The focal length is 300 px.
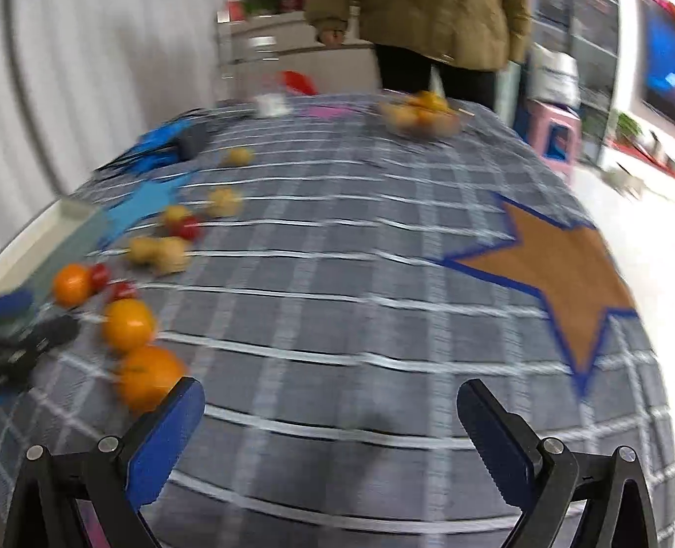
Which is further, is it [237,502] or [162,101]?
[162,101]

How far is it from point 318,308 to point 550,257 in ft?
0.573

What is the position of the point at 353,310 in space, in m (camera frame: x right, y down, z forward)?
(0.009, 0.021, 0.173)

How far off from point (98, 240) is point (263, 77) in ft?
1.278

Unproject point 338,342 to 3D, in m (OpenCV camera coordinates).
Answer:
(0.001, 0.036, 0.158)

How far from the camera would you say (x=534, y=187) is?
254 mm

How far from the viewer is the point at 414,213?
239 millimetres

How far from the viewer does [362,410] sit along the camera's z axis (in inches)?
5.13

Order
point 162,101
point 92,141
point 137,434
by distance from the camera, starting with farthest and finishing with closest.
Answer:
point 162,101, point 92,141, point 137,434

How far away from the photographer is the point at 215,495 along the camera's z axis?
0.332 ft

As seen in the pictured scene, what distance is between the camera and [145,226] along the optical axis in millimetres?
264

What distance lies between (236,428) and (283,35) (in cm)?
169.9

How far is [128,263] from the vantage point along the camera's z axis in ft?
0.734

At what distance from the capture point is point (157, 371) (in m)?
0.121

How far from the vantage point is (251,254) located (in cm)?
21.5

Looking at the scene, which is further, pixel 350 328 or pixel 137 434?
pixel 350 328

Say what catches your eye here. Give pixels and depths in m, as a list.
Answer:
- brown star (562, 271): 0.176 m
- orange (148, 382): 0.116 m

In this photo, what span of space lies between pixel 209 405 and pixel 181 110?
1556 mm
